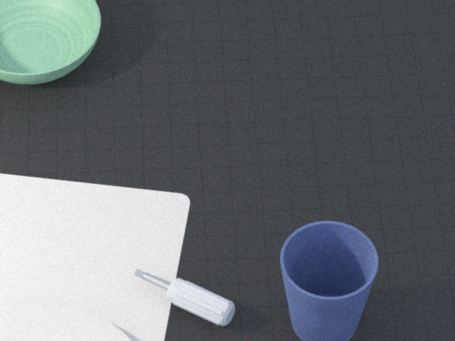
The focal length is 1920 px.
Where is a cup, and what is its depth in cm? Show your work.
Location: (327, 273)
Edges: (284, 280), (372, 280)
Span in the image = 372 - 284 = 88 px
True span ≈ 8.2 cm
Distance from the camera = focal length · true span / span in the image = 1920 · 8.2 / 88 = 178.9 cm
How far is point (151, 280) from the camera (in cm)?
186.1
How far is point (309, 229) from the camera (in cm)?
180.2
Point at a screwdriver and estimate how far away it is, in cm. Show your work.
Location: (194, 298)
Edges: (135, 271), (232, 316)
Span in the image = √((232 - 135)² + (316 - 271)²) = 107 px
True span ≈ 10.7 cm
Distance from the camera = focal length · true span / span in the image = 1920 · 10.7 / 107 = 192.0 cm
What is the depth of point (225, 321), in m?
1.83
